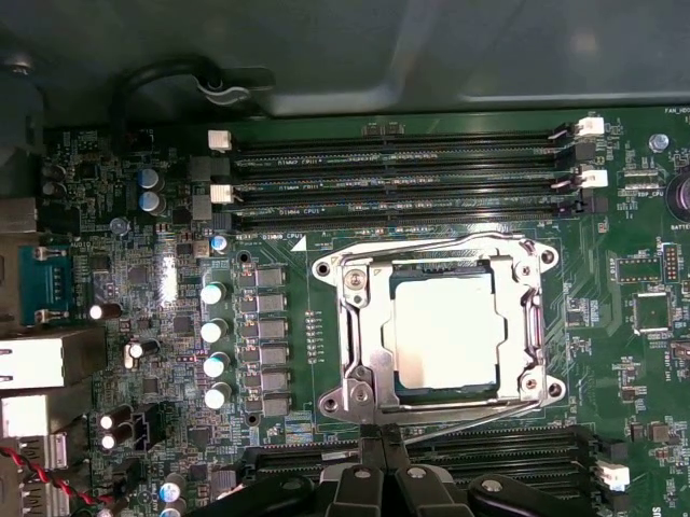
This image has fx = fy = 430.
(1) Find the depth of the silvery cpu cover at (361, 349). (Unit: cm) Leave out the unit.
Solution: 17.0
(2) Find the depth of pixel (155, 75). (Unit: cm) Leave out the unit.
Solution: 13.3
(3) Find the depth of pixel (152, 181). (Unit: cm) Leave out the unit.
Solution: 16.5
(4) Find the depth of pixel (609, 464). (Unit: cm) Leave out the unit.
Solution: 16.3
(5) Find the depth of pixel (688, 147). (Unit: cm) Leave out the unit.
Solution: 18.2
(6) Find the depth of pixel (560, 337). (Unit: cm) Leave out the unit.
Solution: 17.9
